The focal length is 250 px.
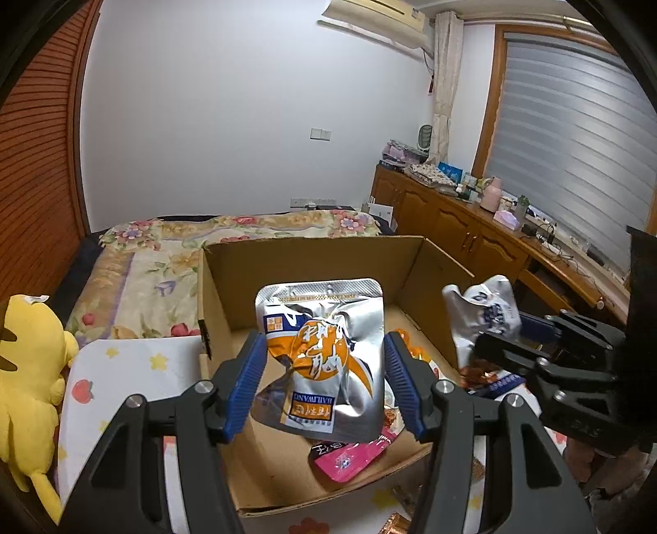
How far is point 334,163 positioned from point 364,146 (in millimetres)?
318

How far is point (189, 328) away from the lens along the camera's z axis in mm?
613

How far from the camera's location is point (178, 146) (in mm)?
1424

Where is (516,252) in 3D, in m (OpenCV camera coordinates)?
(1.018, -0.109, 1.072)

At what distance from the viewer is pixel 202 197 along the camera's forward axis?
5.687ft

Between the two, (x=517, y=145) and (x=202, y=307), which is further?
(x=517, y=145)

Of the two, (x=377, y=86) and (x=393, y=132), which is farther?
(x=393, y=132)

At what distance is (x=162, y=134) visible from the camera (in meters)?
1.314

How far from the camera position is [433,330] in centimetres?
34.4

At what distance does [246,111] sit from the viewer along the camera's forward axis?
1484mm

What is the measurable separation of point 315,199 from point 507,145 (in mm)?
1686

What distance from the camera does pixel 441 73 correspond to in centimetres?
142.7

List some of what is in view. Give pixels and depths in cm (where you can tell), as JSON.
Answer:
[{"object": "pink packet", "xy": [349, 456], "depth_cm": 17.6}, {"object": "flowered cover", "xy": [164, 247], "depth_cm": 89.1}, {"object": "open cardboard box", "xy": [312, 259], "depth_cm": 29.7}, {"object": "yellow plush toy", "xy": [29, 362]}]

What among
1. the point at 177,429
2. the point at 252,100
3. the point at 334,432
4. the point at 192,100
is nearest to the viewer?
the point at 177,429

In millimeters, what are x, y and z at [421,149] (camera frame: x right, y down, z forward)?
(899, -1175, 2079)

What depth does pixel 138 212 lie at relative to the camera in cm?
155.0

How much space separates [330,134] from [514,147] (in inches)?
57.81

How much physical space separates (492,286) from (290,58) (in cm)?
200.9
